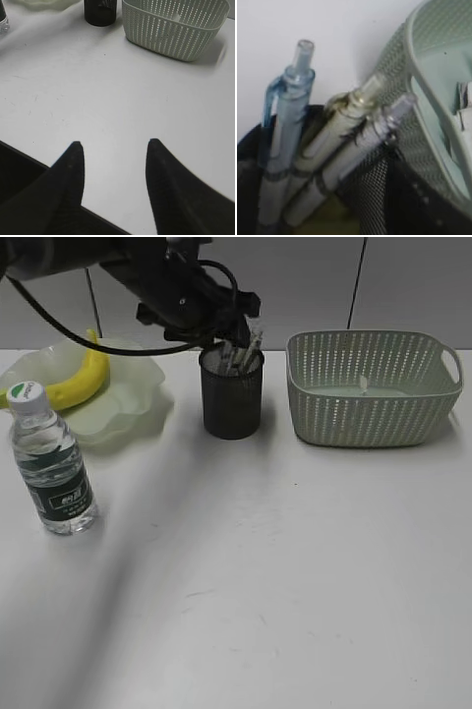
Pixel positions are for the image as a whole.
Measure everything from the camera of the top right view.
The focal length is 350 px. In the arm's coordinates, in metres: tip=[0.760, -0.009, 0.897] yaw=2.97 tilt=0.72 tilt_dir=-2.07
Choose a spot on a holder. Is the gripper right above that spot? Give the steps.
Holder: at (371, 220)
Spot straight below the gripper: (293, 187)
Gap right in the picture ≈ 0.034 m
Gap up in the picture ≈ -0.013 m
Picture right, in the arm's axes = (cos(yaw), sin(yaw)) = (cos(2.97), sin(2.97)) = (-0.985, 0.171)
Picture up, in the arm's axes = (-sin(yaw), cos(yaw)) = (-0.171, -0.985)
Move = gap right × picture right + gap up × picture up = 0.034 × (-0.985, 0.171) + (-0.013) × (-0.171, -0.985) = (-0.031, 0.019) m
Goal = tip + move = (0.760, -0.009) + (-0.031, 0.019) = (0.729, 0.010) m
Length of the move = √((-0.031)² + 0.019²) = 0.036 m
Lined up (within 0.02 m)? 0.036 ≥ 0.02, so no
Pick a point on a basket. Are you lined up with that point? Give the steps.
Basket: at (458, 75)
Spot straight below the gripper: (293, 187)
Gap right in the picture ≈ 0.153 m
Gap up in the picture ≈ 0.097 m
Picture right, in the arm's axes = (cos(yaw), sin(yaw)) = (cos(2.97), sin(2.97)) = (-0.985, 0.171)
Picture up, in the arm's axes = (-sin(yaw), cos(yaw)) = (-0.171, -0.985)
Move = gap right × picture right + gap up × picture up = 0.153 × (-0.985, 0.171) + 0.097 × (-0.171, -0.985) = (-0.167, -0.069) m
Goal = tip + move = (0.760, -0.009) + (-0.167, -0.069) = (0.593, -0.078) m
Length of the move = √((-0.167)² + (-0.069)²) = 0.181 m
Lined up (within 0.02 m)? 0.181 ≥ 0.02, so no
